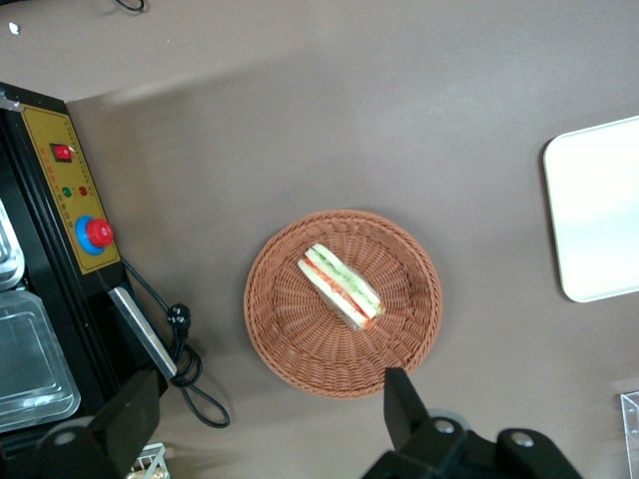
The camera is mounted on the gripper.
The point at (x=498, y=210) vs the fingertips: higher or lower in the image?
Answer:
The point at (x=498, y=210) is higher in the image.
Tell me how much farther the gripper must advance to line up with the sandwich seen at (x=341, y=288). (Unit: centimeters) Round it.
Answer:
Still 36 cm.
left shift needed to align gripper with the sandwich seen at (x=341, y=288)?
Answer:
nope
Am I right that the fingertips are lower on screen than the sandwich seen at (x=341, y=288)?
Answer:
Yep.
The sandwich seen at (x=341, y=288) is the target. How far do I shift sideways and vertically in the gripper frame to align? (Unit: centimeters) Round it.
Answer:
It's 4 cm right and 7 cm down.
